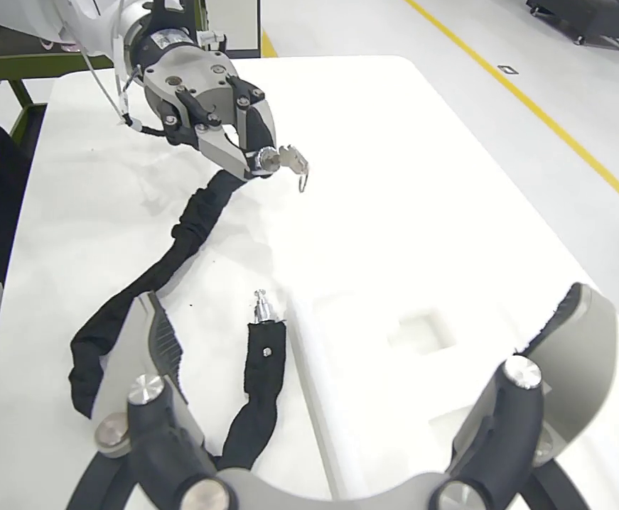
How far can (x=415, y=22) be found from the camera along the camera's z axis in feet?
8.66

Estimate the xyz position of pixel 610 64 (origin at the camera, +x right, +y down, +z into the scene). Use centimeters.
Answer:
(260.1, -167.9, 261.6)

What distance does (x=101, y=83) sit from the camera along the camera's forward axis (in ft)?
1.75

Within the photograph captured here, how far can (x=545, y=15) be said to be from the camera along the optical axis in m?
3.22

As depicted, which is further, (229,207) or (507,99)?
(507,99)

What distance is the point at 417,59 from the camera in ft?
7.33

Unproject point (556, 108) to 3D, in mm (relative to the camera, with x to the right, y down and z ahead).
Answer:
(1572, -952, 2016)

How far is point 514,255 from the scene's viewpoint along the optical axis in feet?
1.21

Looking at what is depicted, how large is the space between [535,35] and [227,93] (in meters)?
3.72

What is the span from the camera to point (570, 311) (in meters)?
0.07

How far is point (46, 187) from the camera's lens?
1.325 ft

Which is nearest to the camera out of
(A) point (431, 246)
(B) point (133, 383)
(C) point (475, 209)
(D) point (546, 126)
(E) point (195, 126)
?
(B) point (133, 383)

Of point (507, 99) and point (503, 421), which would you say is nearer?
point (503, 421)

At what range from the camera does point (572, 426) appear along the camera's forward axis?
6.6 centimetres

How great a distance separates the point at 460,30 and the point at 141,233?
320.5 cm

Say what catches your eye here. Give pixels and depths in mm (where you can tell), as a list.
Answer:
- metal pin (261, 304): 321 mm
- small key ring (303, 181)

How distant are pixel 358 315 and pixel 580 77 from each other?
126.94 inches

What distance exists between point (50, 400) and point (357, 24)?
2.92 m
